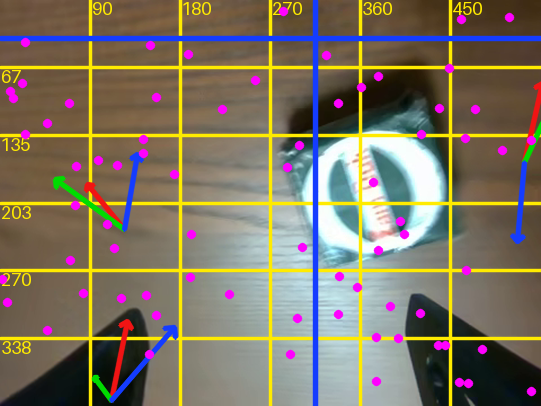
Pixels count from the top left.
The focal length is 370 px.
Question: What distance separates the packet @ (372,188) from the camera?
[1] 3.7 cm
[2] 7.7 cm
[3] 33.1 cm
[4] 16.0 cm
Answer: 4

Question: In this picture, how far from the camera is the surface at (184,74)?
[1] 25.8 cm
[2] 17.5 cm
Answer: 2

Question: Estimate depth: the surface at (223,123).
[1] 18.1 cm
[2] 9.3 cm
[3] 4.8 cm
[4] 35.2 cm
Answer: 1

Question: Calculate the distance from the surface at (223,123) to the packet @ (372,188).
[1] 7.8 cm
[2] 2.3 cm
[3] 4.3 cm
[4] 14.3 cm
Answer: 1

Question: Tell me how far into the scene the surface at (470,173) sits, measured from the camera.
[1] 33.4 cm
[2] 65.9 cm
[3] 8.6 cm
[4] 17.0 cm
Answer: 4

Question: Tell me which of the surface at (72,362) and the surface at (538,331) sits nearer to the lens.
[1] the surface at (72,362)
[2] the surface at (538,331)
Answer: 1

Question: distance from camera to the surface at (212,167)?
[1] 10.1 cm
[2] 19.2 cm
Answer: 2

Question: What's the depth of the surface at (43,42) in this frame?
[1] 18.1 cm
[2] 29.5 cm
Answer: 1

